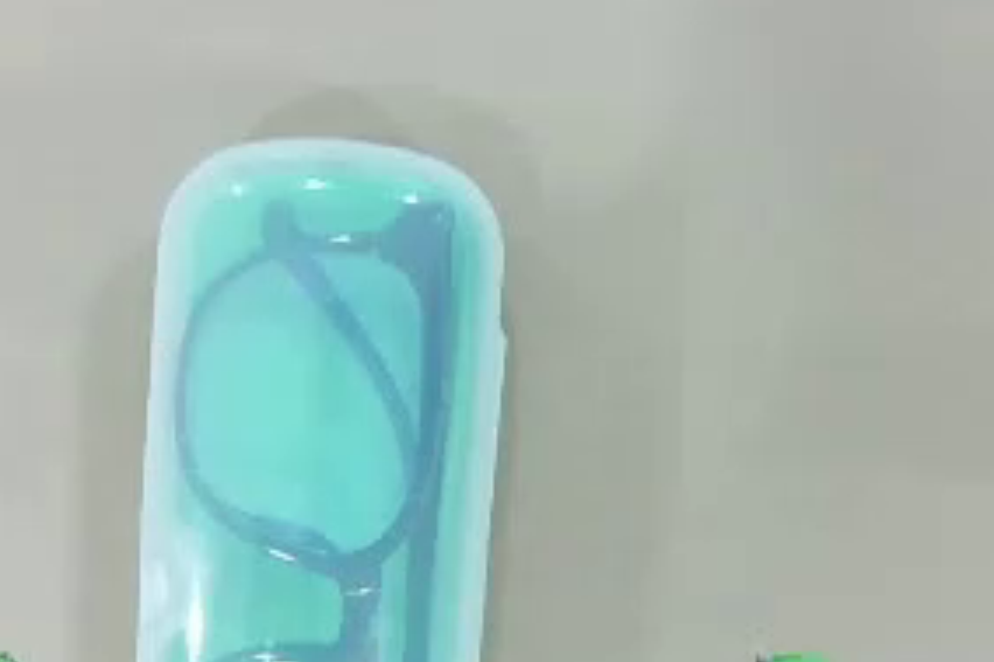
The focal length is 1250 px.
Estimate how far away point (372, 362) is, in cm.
21.9
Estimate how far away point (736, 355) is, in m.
0.24
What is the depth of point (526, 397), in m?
0.24
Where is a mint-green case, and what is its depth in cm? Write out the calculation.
Position in the image: (323, 565)
Edges: (136, 572), (485, 595)
Size in the image = √((485 - 136)² + (595 - 572)²) = 350 px
Physical size ≈ 6.5 cm
Depth = focal length × physical size / size in the image = 1250 × 6.5 / 350 = 23.2 cm
